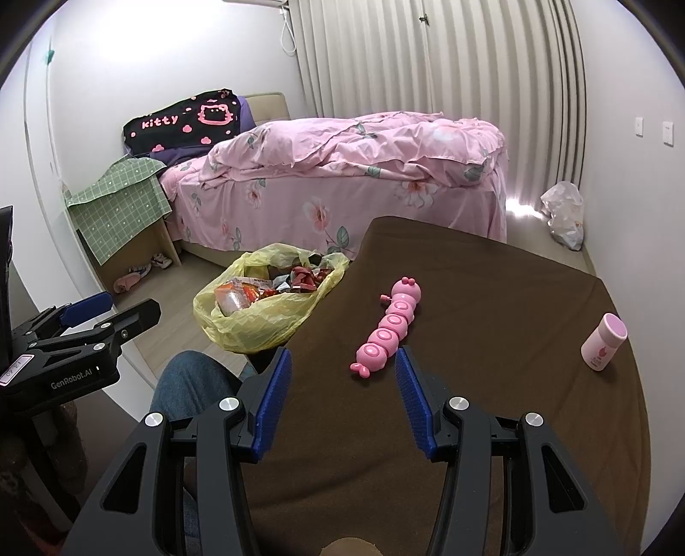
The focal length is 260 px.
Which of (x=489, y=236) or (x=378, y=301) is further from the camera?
(x=489, y=236)

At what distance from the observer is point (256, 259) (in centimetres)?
48.7

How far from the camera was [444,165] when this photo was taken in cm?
49.6

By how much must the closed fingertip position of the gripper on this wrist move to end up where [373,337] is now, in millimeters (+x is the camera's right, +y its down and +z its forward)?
(30, 16, 146)

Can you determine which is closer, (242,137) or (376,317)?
(376,317)

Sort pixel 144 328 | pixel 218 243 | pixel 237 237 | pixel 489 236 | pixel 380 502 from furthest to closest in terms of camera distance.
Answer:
pixel 218 243 > pixel 237 237 > pixel 489 236 > pixel 380 502 > pixel 144 328

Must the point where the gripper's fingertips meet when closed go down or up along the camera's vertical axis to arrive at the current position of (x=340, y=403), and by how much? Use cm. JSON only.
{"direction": "down", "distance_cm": 7.5}

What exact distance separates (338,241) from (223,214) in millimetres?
624

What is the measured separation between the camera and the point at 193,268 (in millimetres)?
1524

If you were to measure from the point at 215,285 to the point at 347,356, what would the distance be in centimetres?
28.2

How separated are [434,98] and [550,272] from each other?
6.885ft

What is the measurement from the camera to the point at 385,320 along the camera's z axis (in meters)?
0.293

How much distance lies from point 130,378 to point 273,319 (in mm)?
492

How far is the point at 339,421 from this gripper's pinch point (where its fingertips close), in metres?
0.129

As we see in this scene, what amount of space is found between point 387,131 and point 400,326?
0.546 meters

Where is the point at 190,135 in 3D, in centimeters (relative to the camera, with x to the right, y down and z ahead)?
(-112.9, -112.0, 147.3)

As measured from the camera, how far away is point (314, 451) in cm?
20.1

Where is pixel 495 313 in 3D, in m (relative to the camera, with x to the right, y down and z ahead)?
(0.213, 0.036, 0.329)

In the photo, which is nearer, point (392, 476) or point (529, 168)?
point (392, 476)

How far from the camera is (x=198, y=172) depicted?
1185 millimetres

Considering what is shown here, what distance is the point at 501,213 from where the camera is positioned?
0.567m

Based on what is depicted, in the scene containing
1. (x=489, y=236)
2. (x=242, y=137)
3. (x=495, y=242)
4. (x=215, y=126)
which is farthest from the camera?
(x=215, y=126)

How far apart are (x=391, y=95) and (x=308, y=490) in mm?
2641

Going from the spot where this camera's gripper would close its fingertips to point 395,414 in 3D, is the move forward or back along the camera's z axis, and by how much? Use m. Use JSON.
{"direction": "forward", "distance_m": 0.099}

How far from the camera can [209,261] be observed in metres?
1.549

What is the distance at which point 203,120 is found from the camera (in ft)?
4.994

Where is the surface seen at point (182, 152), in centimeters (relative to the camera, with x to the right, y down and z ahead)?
(-115.0, -96.5, 144.1)
